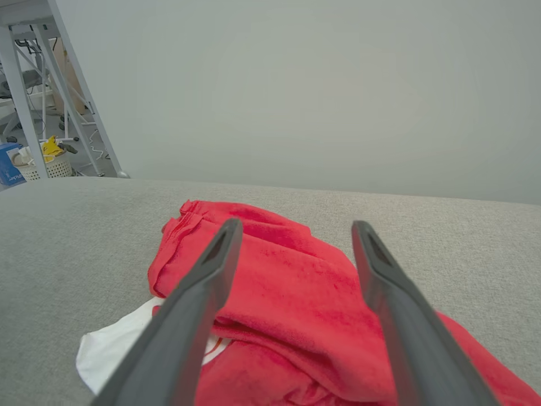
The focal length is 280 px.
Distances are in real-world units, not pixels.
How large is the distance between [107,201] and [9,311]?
0.211 m

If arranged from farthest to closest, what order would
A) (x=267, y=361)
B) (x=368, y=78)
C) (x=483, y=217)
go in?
(x=368, y=78) → (x=483, y=217) → (x=267, y=361)

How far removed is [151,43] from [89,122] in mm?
2364

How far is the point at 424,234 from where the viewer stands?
31.7cm

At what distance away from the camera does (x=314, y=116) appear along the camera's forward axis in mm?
590

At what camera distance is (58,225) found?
404mm

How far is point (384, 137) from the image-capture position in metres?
0.563

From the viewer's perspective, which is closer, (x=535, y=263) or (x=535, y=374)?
(x=535, y=374)

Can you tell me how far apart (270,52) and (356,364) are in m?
0.558

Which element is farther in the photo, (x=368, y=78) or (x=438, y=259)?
(x=368, y=78)

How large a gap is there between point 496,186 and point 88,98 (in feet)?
3.391

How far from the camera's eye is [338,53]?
50.9cm

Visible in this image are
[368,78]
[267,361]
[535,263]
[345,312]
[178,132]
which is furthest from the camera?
[178,132]

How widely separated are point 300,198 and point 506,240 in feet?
0.866

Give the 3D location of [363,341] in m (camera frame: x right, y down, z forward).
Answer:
(0.063, 0.094, 0.183)

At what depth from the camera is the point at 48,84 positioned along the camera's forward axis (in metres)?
2.324

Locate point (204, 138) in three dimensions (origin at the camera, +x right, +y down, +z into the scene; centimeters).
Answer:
(-16.9, -16.4, 72.1)

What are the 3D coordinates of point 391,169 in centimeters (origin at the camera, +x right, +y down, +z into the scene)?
(26.7, -7.3, 59.3)

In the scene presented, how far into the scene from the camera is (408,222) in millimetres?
343

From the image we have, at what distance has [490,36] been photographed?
1.368ft

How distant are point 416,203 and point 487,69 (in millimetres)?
284

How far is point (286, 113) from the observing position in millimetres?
607

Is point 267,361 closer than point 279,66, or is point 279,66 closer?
point 267,361
